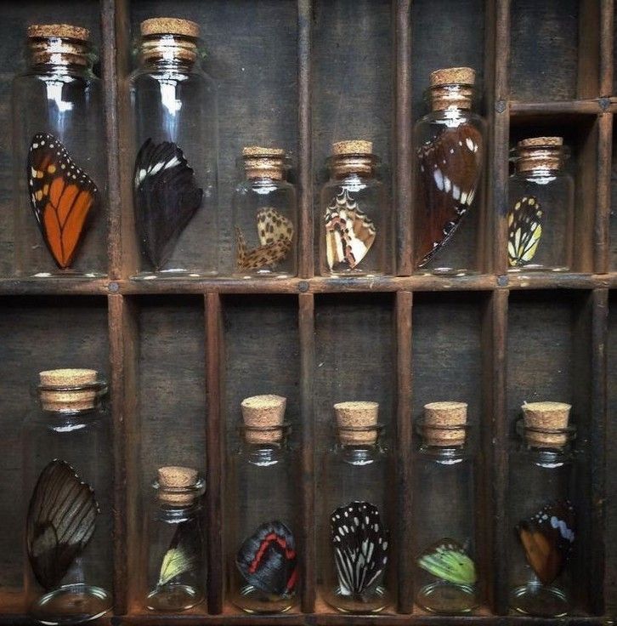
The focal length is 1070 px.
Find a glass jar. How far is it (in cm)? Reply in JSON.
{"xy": [175, 153], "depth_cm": 38.6}
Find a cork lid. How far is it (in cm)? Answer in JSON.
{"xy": [59, 31], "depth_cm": 38.1}
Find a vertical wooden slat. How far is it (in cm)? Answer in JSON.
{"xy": [126, 447], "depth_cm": 38.4}
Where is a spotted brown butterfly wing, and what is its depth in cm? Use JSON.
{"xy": [444, 186], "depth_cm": 38.2}
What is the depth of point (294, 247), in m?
0.392
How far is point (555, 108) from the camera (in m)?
0.376
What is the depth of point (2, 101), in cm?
40.8
